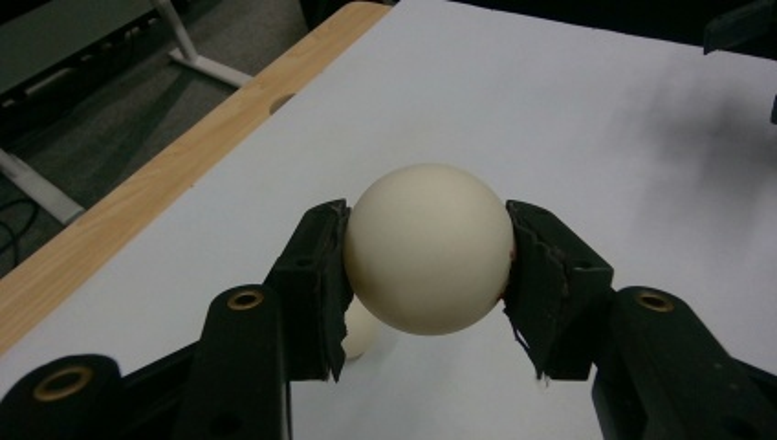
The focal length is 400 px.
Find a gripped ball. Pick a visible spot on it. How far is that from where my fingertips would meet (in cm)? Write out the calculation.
Where the fingertips would meet: pixel (424, 243), depth ≈ 11.2 cm
Gripped ball: pixel (427, 248), depth ≈ 8.3 cm
Forward = object depth - fingertip depth = 8.3 - 11.2 = -2.9 cm
Right of the fingertips ≈ -0.2 cm
Down from the fingertips ≈ -0.1 cm
Total distance = √(forward² + right² + down²) = √((-2.9)² + (-0.2)² + (-0.1)²) = 2.9 cm
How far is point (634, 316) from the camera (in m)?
0.064
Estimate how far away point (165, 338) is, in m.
0.278
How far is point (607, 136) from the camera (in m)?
0.356
